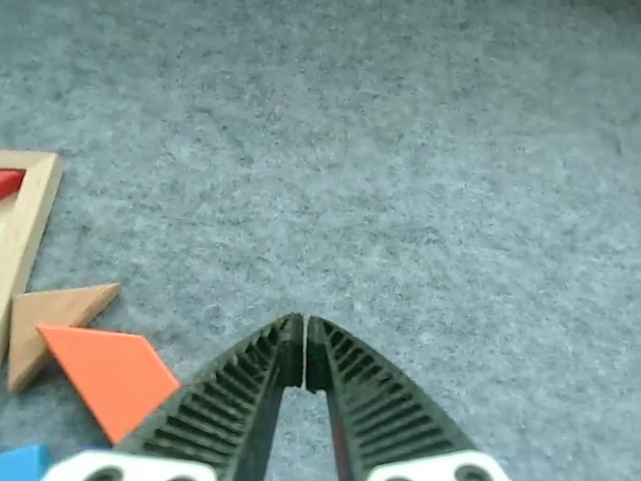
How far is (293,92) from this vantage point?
246 mm

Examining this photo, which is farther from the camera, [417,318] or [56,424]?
[417,318]

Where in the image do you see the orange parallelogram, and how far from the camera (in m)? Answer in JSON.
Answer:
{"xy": [105, 369], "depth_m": 0.149}

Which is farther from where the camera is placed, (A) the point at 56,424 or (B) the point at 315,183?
(B) the point at 315,183

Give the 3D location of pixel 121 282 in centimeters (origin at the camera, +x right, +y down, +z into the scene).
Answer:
(-8.4, 1.6, 17.9)

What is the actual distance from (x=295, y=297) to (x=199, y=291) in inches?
1.52

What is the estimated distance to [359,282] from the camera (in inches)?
7.66

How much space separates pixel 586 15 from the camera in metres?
0.326

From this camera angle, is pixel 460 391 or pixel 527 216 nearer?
pixel 460 391

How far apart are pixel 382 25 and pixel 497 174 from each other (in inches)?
4.94

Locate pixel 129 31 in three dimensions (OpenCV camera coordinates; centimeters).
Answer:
(-11.3, -11.6, 25.2)

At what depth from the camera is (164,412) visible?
0.086 metres

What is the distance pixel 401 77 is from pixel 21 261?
20.9 centimetres

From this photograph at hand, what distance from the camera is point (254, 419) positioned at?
0.088 meters

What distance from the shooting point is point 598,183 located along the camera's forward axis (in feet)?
0.801

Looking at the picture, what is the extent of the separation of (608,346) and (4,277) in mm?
243

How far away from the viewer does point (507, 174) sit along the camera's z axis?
238 millimetres

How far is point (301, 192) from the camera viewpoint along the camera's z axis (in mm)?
213
